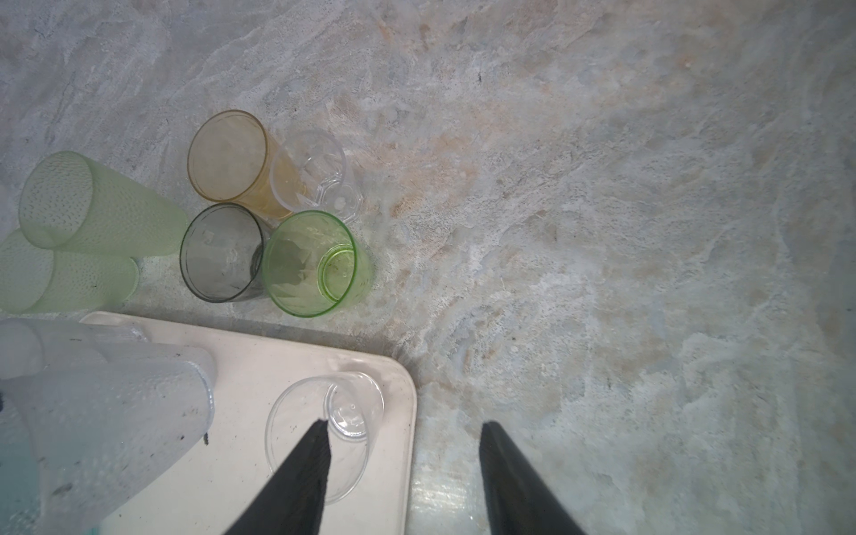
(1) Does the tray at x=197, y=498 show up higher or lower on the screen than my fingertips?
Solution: In the photo, the tray at x=197, y=498 appears lower than the fingertips.
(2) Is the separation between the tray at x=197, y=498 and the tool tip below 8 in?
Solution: No
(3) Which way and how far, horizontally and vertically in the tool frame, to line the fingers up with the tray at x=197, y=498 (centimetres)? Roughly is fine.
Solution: It's 20 cm left and 23 cm down.
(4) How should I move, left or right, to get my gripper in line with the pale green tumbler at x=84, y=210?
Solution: Left, no doubt.
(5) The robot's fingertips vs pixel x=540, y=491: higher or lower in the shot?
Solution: The robot's fingertips are higher in the shot.
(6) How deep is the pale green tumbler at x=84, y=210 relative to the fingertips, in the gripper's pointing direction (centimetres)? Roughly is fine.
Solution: Estimated 17 cm.
